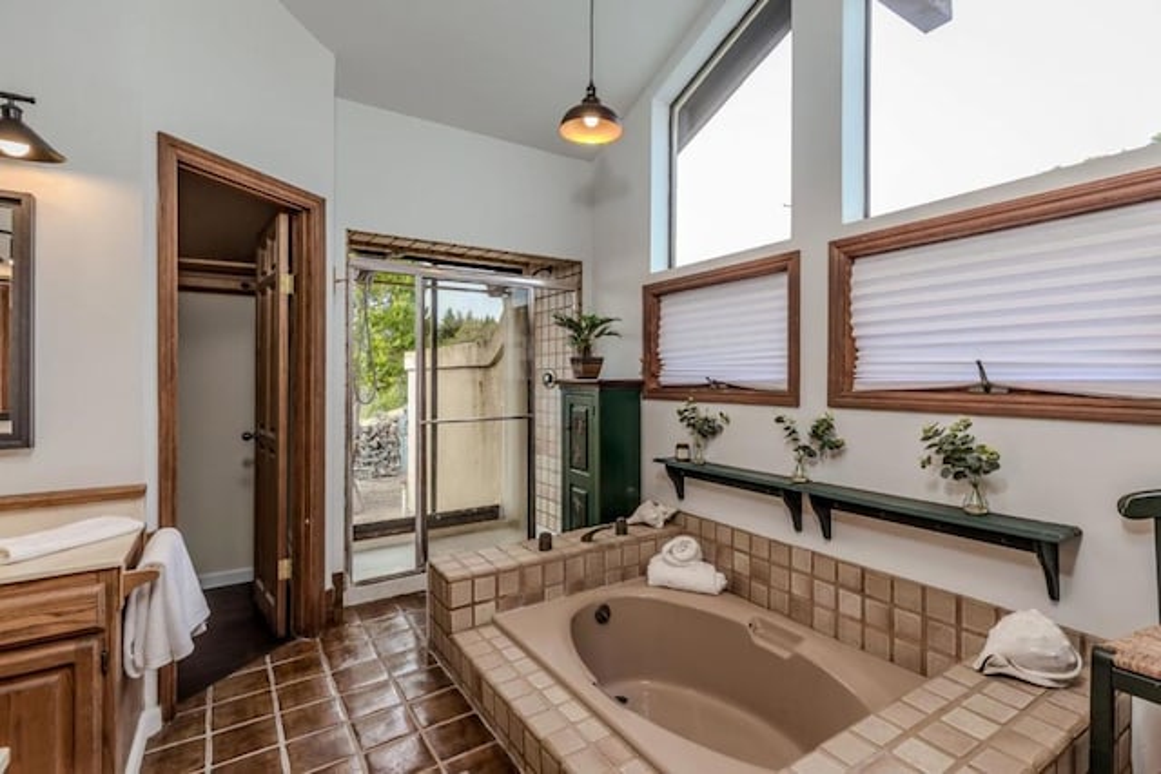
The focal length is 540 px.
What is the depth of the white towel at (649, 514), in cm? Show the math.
Endpoints: (627, 521), (677, 509)
Physical span ≈ 29.6 cm
Span in the image = √((677 - 627)² + (521 - 509)²) = 51 px
Distance from the camera = focal length · physical span / span in the image = 540 · 29.6 / 51 = 313.4 cm
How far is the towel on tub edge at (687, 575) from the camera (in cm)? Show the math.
Endpoints: (646, 569), (727, 581)
Physical span ≈ 40.2 cm
Span in the image = √((727 - 646)² + (581 - 569)²) = 82 px
Distance from the camera = focal length · physical span / span in the image = 540 · 40.2 / 82 = 264.7 cm
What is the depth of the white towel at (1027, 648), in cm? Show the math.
Endpoints: (972, 663), (1082, 663)
Physical span ≈ 32.6 cm
Span in the image = 1082 - 972 = 110 px
Distance from the camera = focal length · physical span / span in the image = 540 · 32.6 / 110 = 160.0 cm
